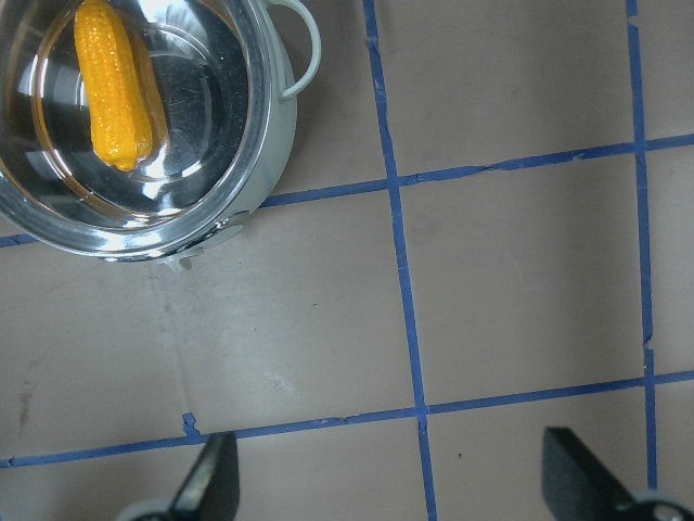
Judging by eye, the surface at (332, 419) is 52cm from the camera.
The estimated depth of the surface at (465, 118) from the camera is 47cm.
Relative to the camera, the surface at (362, 435) sits at a depth of 52cm.
The estimated depth of the surface at (228, 217) from the camera is 38cm.
The surface at (537, 174) appears at a camera distance of 48cm.
The surface at (387, 183) has a depth from the camera of 48cm.
